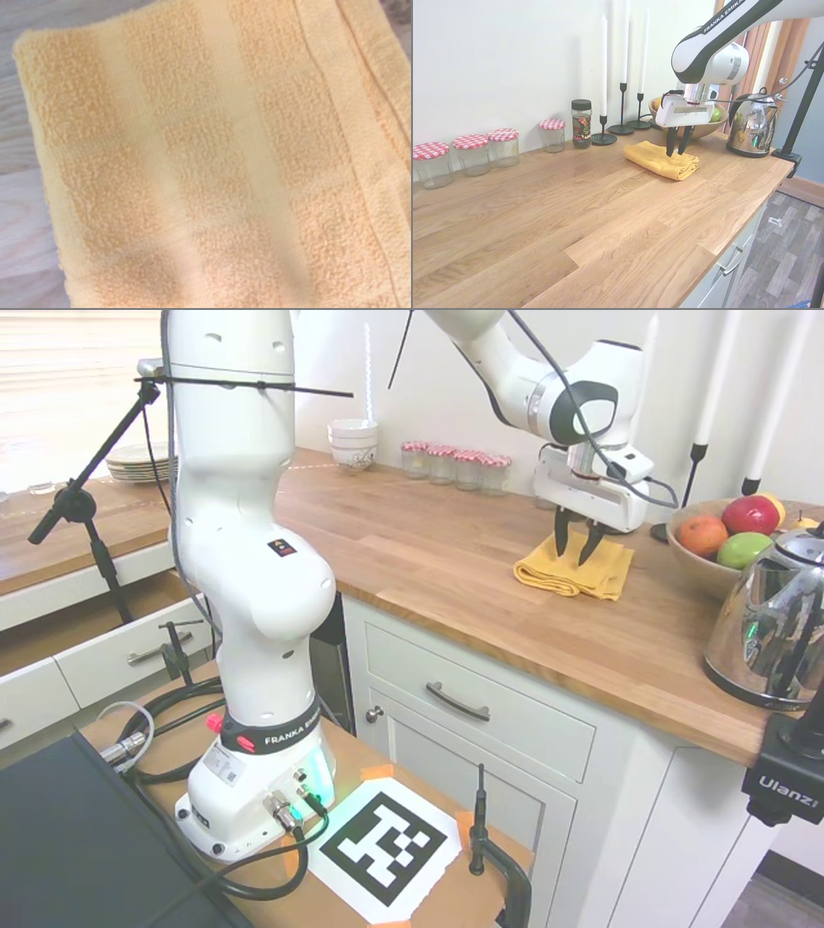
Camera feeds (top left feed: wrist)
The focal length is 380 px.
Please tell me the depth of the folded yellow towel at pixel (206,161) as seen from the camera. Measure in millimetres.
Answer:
175
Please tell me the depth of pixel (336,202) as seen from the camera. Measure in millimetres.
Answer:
173
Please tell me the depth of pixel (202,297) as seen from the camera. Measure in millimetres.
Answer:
173
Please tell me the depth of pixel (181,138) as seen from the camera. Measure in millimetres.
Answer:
176
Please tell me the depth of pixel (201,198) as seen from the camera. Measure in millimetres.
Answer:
174
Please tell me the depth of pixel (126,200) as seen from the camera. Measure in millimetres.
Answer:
171
